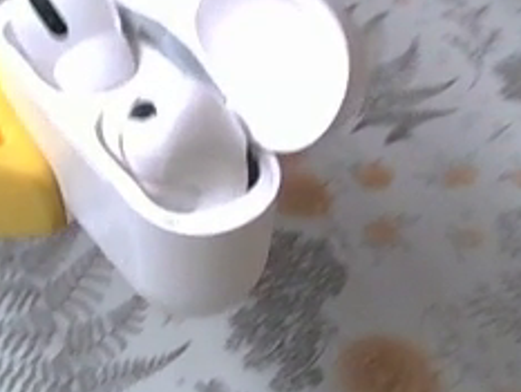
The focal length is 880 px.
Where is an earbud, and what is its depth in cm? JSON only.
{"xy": [63, 21], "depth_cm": 13.0}
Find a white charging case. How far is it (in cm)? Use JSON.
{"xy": [267, 39], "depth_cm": 12.0}
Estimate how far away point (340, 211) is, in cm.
42.7
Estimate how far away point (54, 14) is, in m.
0.130
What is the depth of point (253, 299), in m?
0.389
